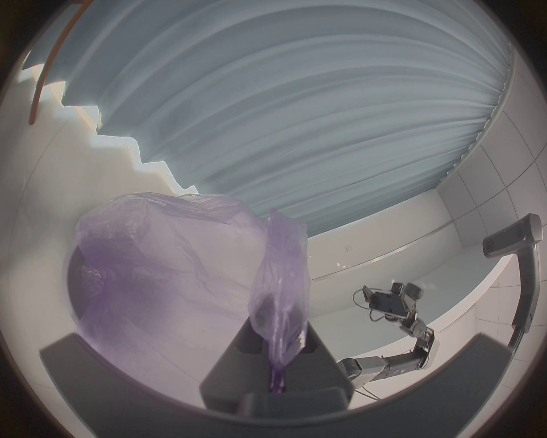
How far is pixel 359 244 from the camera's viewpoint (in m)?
1.807

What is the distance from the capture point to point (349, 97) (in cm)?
43.7

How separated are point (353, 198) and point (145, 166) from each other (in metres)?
1.455

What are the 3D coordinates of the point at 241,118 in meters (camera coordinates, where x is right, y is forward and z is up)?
(-0.125, 0.496, 0.398)

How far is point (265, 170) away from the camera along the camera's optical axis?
71.7 centimetres

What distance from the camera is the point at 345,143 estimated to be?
2.082 feet

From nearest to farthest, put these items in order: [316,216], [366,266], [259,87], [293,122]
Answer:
[259,87], [293,122], [316,216], [366,266]

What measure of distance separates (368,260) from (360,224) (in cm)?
50.3

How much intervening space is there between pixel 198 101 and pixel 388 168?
1255mm

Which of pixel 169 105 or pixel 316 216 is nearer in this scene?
pixel 169 105

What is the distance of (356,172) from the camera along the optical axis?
2.969 ft

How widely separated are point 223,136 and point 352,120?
1.833 feet

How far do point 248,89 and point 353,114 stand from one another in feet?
1.463

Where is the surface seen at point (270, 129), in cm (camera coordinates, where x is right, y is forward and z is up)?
(-1.0, 52.6, 36.1)

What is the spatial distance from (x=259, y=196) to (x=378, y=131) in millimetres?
777

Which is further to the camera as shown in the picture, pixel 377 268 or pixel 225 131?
pixel 377 268

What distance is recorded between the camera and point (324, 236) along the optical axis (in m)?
1.987

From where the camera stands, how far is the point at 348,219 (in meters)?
1.711

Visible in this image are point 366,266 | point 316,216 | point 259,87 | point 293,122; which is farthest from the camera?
point 366,266

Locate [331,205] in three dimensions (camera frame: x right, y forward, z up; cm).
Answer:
(50.9, 124.1, 12.8)

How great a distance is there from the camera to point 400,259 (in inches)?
62.27

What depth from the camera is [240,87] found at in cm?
34.9

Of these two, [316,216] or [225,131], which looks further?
[316,216]
